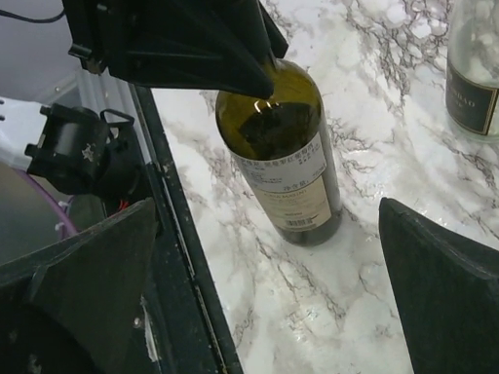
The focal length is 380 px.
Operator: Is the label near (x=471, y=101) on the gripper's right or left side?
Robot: Right
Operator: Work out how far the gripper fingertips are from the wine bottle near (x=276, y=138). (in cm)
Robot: Roughly 9.5 centimetres
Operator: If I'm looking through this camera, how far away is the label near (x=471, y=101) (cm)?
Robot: Roughly 32.4 centimetres
